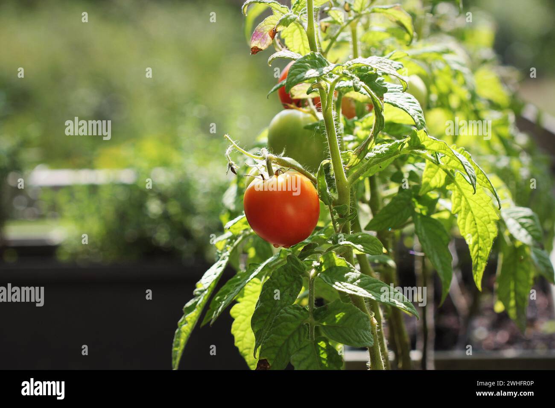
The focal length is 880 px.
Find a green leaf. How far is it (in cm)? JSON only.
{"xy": [198, 304], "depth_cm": 76.2}
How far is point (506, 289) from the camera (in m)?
0.93
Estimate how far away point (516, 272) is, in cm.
92.8
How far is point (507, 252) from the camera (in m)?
0.93
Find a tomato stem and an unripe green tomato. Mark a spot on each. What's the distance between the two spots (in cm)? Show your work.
Tomato stem: pixel (272, 160), depth ≈ 73.3 cm
Unripe green tomato: pixel (297, 138), depth ≈ 80.1 cm
Offset across the image ≈ 3.2 cm
Depth offset = 80.1 − 73.3 = 6.8 cm
Total distance = √(offset across the image² + depth offset²) = √(3.2² + 6.8²) = 7.5 cm
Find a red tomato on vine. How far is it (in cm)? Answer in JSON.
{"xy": [282, 208], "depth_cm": 71.6}
